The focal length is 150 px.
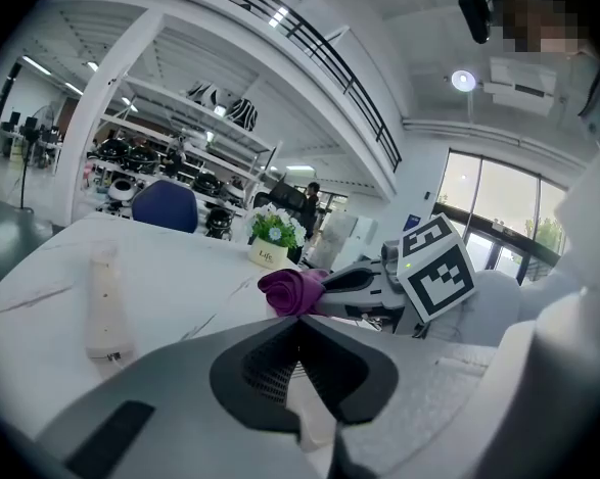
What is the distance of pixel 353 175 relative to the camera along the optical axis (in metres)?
3.87

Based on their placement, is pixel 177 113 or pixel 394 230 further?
pixel 394 230

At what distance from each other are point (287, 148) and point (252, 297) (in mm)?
4436

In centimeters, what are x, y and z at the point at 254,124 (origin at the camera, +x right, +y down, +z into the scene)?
(-54.5, -137.6, 154.1)

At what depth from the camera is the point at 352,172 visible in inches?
147.11

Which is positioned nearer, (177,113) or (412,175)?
(177,113)

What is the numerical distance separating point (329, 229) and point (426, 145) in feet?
11.89

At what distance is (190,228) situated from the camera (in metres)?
0.89

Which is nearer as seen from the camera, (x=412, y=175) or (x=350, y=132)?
(x=350, y=132)

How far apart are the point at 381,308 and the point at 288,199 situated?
1.17 m

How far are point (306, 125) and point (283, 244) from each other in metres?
2.99

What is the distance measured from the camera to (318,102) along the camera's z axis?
5.323 ft

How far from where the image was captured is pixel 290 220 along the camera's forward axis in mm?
452

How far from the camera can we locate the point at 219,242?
0.50m

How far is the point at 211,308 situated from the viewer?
22.0cm

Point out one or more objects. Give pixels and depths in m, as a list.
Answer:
- cloth (292,289): 0.181 m

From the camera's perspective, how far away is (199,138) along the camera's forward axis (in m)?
1.25

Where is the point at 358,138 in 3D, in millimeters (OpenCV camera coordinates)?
(986, -1707, 2241)
